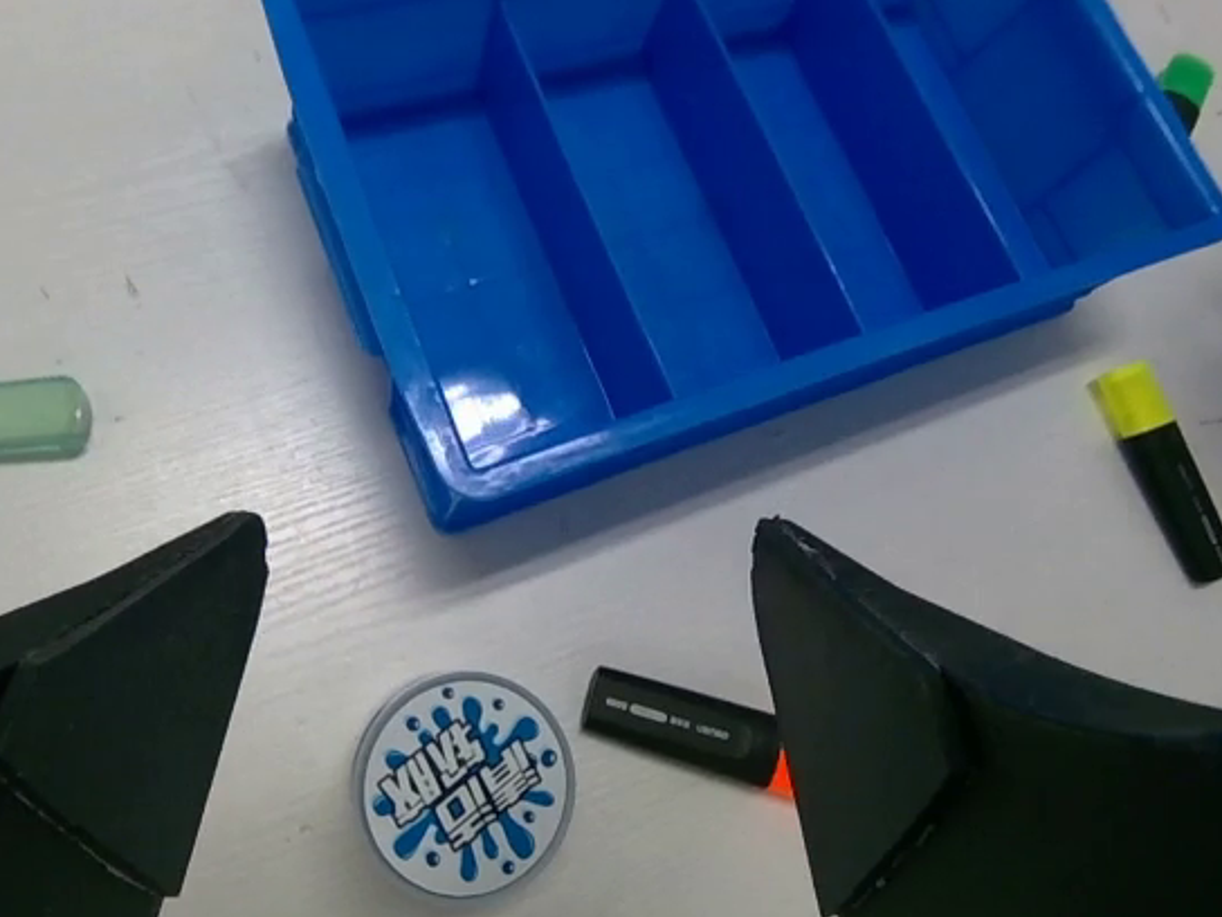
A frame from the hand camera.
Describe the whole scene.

A blue plastic tray with dividers sits on a white surface, with dark-bodied highlighters lying around it. A round container with a blue splash design on top is near the bottom, and part of a pale green object shows at the left edge. Two black gripper fingers reach in from the lower corners.

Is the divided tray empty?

Yes, no objects can be seen in its compartments.

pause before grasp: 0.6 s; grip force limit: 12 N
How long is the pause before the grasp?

The pause before the grasp is 0.6 s.

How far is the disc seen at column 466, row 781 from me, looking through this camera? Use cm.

Approx. 25.0 cm.

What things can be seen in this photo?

There is a blue divided tray, several black highlighters with coloured caps, a round container with a splash design, a pale green object and two black gripper fingers.

